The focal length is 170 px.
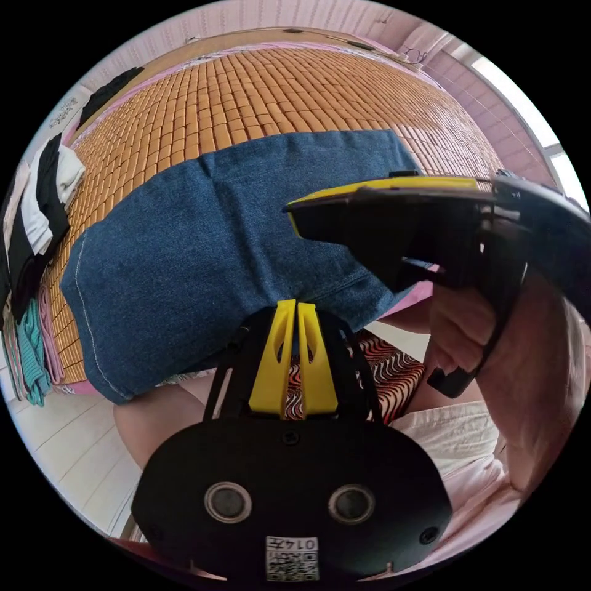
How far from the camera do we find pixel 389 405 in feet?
0.872

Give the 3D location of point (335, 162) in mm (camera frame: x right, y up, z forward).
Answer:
(60, 219, 219)

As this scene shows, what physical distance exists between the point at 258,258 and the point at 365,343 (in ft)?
1.339

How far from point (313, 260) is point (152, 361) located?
9.88 inches

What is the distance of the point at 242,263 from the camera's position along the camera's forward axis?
20.7 centimetres

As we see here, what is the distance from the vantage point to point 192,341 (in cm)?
18.6

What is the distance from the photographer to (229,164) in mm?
193

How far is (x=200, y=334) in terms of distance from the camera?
18.9 centimetres

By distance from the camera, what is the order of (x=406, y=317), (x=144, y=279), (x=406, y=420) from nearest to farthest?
1. (x=144, y=279)
2. (x=406, y=420)
3. (x=406, y=317)

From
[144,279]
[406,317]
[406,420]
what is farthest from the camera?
[406,317]

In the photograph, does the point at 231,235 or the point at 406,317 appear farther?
the point at 406,317

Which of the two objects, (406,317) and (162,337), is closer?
(162,337)

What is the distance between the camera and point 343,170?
0.726 feet

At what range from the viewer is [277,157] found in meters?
0.204

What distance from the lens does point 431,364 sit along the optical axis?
0.292 meters

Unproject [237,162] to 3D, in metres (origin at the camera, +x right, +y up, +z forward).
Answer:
(-0.086, 0.200, 0.195)

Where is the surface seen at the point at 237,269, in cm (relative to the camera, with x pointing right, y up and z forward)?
(-7.4, 3.9, 20.5)

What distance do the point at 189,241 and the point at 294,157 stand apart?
0.636ft

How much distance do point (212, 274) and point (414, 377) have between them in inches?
15.72

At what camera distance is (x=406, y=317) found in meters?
0.532

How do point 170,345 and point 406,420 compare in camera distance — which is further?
point 406,420

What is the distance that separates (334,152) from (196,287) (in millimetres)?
292

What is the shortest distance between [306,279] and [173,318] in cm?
17.4
